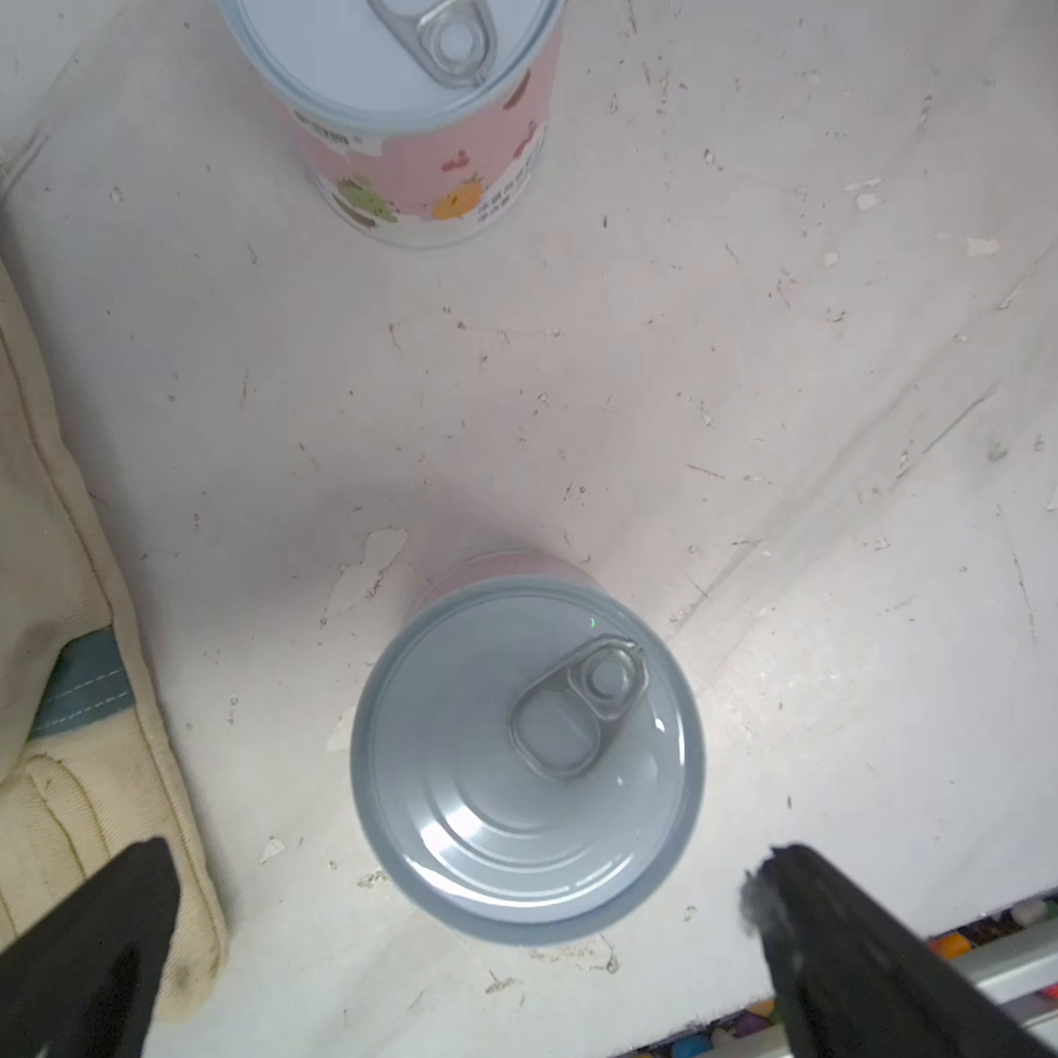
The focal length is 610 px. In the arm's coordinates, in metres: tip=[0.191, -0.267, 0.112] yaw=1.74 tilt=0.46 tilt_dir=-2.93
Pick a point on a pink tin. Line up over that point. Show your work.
Pink tin: pixel (528, 752)
Spot straight below the gripper: (479, 784)
Offset right in the picture ≈ 0.010 m
Offset up in the picture ≈ 0.006 m
Picture right, in the arm's axes = (cos(yaw), sin(yaw)) = (cos(1.74), sin(1.74)) = (-0.168, 0.986)
Picture up, in the arm's axes = (-sin(yaw), cos(yaw)) = (-0.986, -0.168)
Move = offset right * picture right + offset up * picture up = 0.010 * (-0.168, 0.986) + 0.006 * (-0.986, -0.168) = (-0.008, 0.009) m
Target = tip + move = (0.191, -0.267) + (-0.008, 0.009) = (0.183, -0.258) m
Distance to move = sqrt((-0.008)^2 + 0.009^2) = 0.012 m
Lined up to begin with (within 0.02 m)? 0.012 < 0.02, so yes
